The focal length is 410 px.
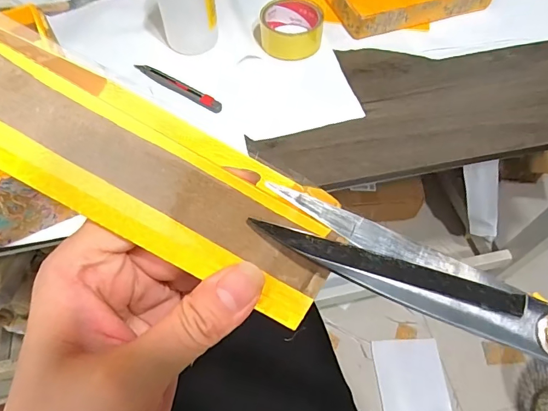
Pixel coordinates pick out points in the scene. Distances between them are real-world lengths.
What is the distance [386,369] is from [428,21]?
0.798 m

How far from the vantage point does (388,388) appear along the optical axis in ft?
3.348

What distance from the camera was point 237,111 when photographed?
21.19 inches

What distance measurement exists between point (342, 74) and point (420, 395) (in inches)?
32.14

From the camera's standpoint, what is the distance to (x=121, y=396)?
0.130 metres

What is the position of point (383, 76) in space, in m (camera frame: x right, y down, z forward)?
(0.152, -0.181, 0.581)

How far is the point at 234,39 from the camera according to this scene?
2.037 feet

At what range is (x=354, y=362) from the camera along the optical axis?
1.059 m

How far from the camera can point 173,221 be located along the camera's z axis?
6.06 inches

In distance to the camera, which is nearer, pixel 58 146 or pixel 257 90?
pixel 58 146

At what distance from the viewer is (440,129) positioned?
52.5 cm

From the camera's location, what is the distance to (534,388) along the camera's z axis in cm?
102.3

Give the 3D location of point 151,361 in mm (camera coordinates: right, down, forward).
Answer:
(-41, 52, 136)

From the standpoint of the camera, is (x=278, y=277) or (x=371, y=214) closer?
(x=278, y=277)

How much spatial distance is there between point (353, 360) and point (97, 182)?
1.030m

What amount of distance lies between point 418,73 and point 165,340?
0.554 metres

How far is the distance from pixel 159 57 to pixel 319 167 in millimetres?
298

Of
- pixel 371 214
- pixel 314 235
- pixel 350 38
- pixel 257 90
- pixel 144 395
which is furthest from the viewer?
pixel 371 214

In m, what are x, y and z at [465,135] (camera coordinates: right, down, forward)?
(0.238, -0.087, 0.523)

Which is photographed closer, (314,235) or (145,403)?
(145,403)

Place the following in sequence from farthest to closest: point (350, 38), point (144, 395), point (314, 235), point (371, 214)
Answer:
point (371, 214) → point (350, 38) → point (314, 235) → point (144, 395)

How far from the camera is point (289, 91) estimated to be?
0.560 metres

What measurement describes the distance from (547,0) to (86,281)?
0.807 m
